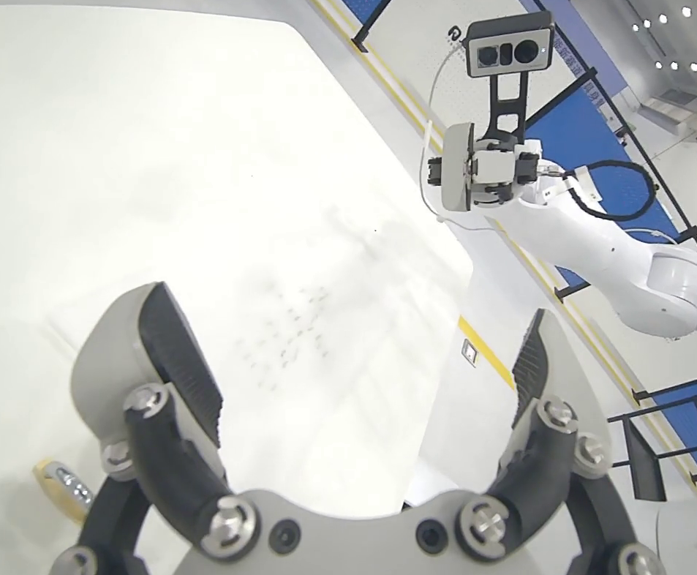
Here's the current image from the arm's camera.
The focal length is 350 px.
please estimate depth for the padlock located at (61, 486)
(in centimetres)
19
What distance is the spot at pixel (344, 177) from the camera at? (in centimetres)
54
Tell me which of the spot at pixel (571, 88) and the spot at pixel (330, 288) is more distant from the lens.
spot at pixel (571, 88)
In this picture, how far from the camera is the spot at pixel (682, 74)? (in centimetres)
491
